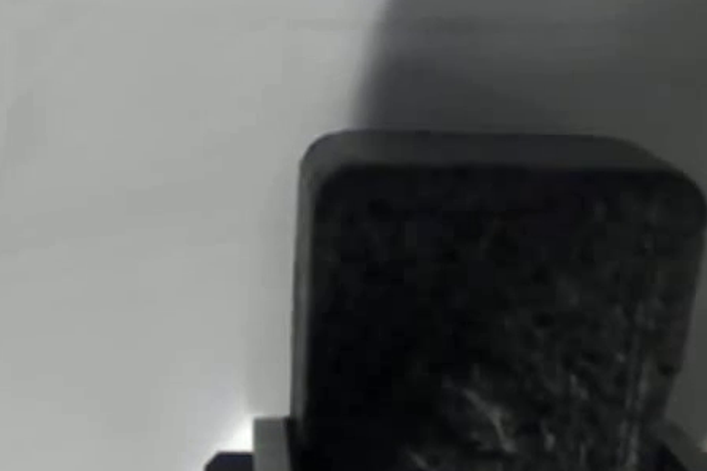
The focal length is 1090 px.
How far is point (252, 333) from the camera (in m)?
0.18
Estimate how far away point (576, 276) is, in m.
0.14
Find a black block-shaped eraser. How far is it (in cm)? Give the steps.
Position in the image: (503, 303)
Edge pixels: (291, 383), (647, 446)
Apparent span = √((647 − 291)² + (446 − 383)²) = 362 px
Real span ≈ 4.9 cm
Depth = focal length × real span / apparent span = 1090 × 4.9 / 362 = 14.8 cm
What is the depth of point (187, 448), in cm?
18.9
